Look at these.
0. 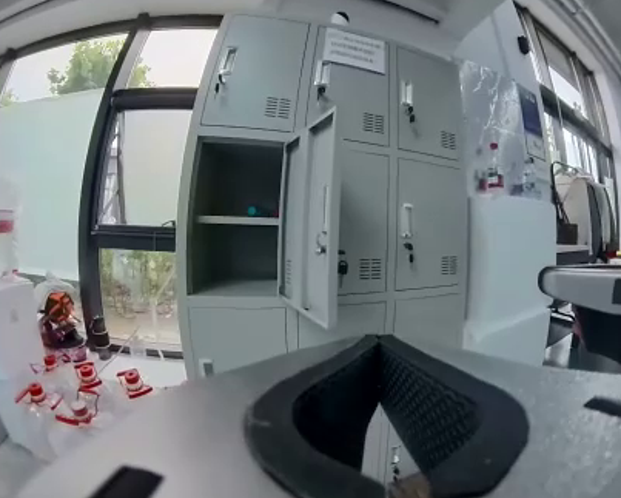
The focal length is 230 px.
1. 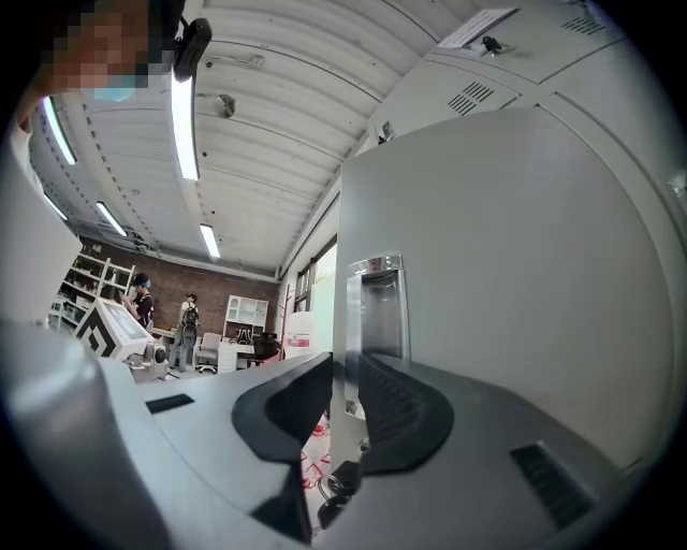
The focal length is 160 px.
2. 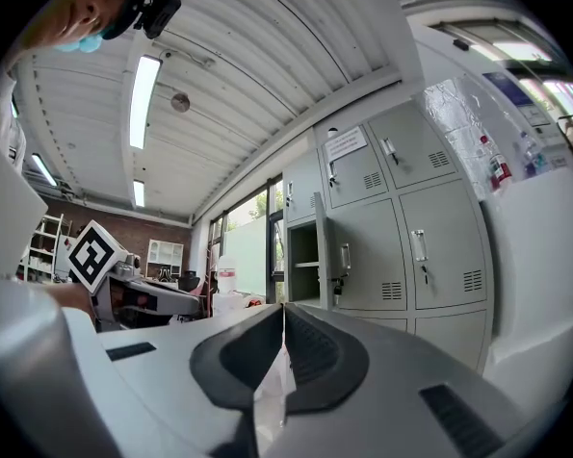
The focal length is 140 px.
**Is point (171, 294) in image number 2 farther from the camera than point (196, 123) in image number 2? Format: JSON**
{"answer": false}

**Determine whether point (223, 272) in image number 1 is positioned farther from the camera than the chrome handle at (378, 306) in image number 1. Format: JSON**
{"answer": true}

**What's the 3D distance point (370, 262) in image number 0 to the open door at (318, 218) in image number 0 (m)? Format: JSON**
{"answer_m": 0.266}

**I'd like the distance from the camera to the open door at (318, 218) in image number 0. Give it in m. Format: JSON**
{"answer_m": 0.467}

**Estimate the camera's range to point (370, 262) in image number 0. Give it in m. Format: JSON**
{"answer_m": 0.656}

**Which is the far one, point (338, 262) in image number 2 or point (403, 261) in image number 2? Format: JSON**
{"answer": "point (338, 262) in image number 2"}

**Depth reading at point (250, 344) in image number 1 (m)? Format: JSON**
{"answer_m": 3.406}

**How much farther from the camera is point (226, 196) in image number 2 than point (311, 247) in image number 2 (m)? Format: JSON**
{"answer_m": 1.760}

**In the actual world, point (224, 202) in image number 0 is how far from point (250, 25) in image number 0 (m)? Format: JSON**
{"answer_m": 0.648}

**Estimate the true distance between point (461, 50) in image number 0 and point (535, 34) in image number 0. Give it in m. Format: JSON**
{"answer_m": 2.578}

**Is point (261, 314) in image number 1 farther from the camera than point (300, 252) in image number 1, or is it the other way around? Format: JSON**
{"answer": "point (261, 314) in image number 1"}

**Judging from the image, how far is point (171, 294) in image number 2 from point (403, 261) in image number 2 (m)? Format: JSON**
{"answer_m": 0.631}

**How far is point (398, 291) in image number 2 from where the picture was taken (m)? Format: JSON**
{"answer_m": 0.412}

